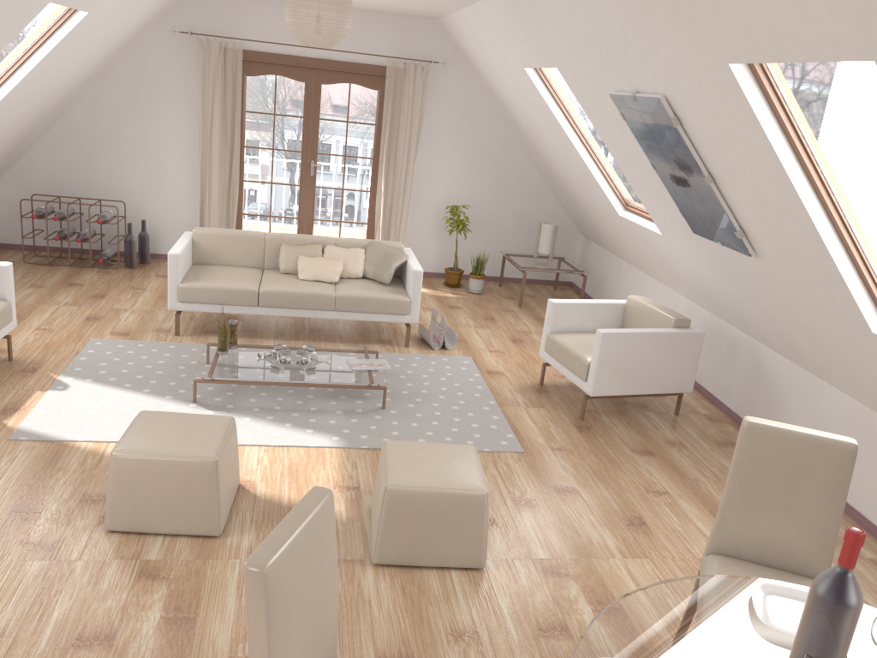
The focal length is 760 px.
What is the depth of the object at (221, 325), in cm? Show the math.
Edges: (220, 304), (226, 352)
True size: about 31.3 cm
Apparent size = sqrt((226 - 220)^2 + (352 - 304)^2) = 48 px
Distance from the camera = focal length * true size / apparent size = 760 * 31.3 / 48 = 495.6 cm
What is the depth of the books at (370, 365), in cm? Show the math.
Edges: (347, 364), (388, 364)
True size: about 27.1 cm
Apparent size = 388 - 347 = 41 px
Distance from the camera = focal length * true size / apparent size = 760 * 27.1 / 41 = 502.3 cm
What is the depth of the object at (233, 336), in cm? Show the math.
Edges: (233, 319), (232, 349)
True size: about 19.8 cm
Apparent size = sqrt((233 - 232)^2 + (349 - 319)^2) = 30 px
Distance from the camera = focal length * true size / apparent size = 760 * 19.8 / 30 = 501.6 cm
